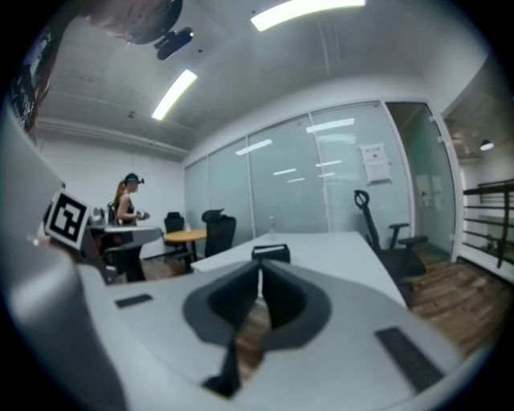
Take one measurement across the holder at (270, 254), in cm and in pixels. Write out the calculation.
Actual size ~ 19.8 cm
Edge pixels: (252, 250), (289, 253)
Size in pixels = sqrt((289 - 252)**2 + (253 - 250)**2) = 37 px
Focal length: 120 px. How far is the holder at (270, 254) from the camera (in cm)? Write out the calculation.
Depth = focal length * actual size / size in pixels = 120 * 19.8 / 37 = 64.2 cm
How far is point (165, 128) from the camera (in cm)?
255.4
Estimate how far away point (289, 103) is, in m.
1.588
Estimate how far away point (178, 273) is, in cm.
175.1
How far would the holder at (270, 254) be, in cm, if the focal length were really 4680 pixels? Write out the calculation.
Depth = focal length * actual size / size in pixels = 4680 * 19.8 / 37 = 2504.4 cm
